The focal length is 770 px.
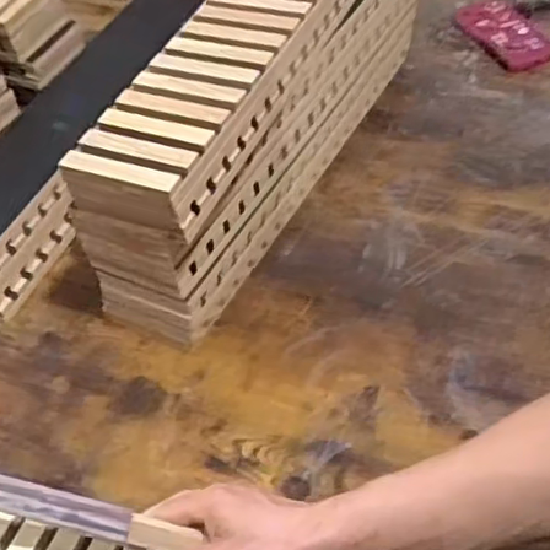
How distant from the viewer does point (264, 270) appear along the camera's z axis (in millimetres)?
851

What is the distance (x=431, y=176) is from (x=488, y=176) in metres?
0.07

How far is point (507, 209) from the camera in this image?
34.28 inches

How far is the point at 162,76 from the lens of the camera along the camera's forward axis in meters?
0.73

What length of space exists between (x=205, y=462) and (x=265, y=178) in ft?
0.97

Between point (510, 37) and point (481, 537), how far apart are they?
2.508ft

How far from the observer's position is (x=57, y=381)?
2.636 ft

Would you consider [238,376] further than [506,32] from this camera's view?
No

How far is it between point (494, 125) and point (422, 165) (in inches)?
4.12

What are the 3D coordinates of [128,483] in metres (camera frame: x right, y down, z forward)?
(-0.136, 0.193, 0.709)

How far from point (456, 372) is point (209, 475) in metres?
0.25

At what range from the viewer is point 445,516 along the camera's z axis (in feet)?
1.59

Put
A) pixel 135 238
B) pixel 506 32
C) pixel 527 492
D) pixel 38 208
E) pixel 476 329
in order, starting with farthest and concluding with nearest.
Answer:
1. pixel 506 32
2. pixel 38 208
3. pixel 476 329
4. pixel 135 238
5. pixel 527 492

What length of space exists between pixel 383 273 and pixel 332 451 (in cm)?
21.7

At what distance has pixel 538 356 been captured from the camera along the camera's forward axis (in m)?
0.74

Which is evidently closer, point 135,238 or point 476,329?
point 135,238

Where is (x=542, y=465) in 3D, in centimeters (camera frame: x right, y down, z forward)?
(16.2, 11.6, 46.8)

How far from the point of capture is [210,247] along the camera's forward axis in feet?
2.47

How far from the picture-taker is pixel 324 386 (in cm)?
74.7

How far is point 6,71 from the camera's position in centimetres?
109.7

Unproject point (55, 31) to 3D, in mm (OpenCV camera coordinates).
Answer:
(-316, -351, 1112)

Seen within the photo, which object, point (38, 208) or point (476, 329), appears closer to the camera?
point (476, 329)

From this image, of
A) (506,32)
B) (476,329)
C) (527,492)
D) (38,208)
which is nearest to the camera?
(527,492)
